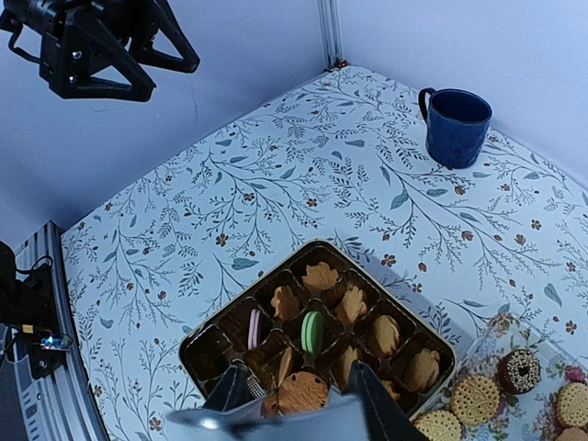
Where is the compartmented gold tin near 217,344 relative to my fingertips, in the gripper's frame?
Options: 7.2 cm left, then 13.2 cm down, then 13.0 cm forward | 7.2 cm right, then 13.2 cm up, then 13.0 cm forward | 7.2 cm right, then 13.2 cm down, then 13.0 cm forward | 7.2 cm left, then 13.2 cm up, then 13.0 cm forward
7.2 cm left, then 13.2 cm down, then 13.0 cm forward
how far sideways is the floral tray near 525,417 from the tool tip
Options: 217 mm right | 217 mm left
217 mm right
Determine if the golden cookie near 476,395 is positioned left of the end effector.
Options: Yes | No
No
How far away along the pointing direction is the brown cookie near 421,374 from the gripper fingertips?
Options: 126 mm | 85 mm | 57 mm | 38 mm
85 mm
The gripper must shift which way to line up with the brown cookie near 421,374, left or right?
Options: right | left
right
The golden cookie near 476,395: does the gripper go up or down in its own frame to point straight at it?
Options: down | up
down
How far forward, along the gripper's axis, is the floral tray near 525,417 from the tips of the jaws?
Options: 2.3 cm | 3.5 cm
3.5 cm
